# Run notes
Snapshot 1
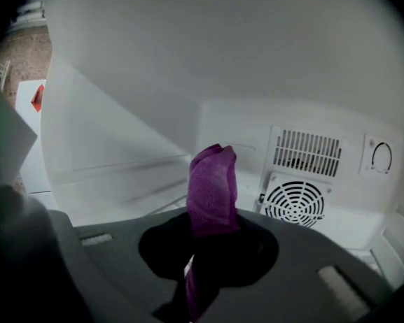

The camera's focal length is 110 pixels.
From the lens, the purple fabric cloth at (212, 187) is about nine centimetres away.
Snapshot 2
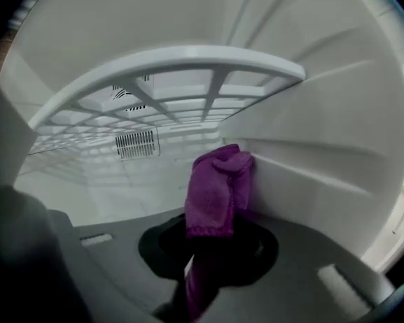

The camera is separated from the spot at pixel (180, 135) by nineteen centimetres.
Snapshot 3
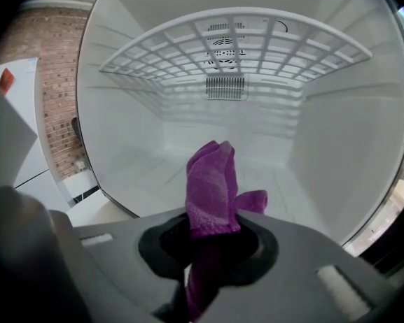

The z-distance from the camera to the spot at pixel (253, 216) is eight centimetres.
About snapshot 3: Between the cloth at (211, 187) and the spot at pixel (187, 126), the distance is twenty-one centimetres.
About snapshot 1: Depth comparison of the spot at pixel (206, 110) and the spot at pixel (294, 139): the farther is the spot at pixel (206, 110).
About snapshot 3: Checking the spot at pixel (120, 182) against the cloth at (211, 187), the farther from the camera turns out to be the spot at pixel (120, 182).
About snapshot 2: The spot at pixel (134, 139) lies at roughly eighteen centimetres from the camera.
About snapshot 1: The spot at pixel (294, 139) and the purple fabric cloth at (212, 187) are eleven centimetres apart.
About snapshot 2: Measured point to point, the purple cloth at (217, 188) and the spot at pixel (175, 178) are fourteen centimetres apart.
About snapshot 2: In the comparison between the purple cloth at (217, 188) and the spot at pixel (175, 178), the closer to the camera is the purple cloth at (217, 188).
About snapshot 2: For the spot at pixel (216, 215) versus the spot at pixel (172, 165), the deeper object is the spot at pixel (172, 165).
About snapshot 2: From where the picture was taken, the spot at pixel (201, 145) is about nineteen centimetres away.
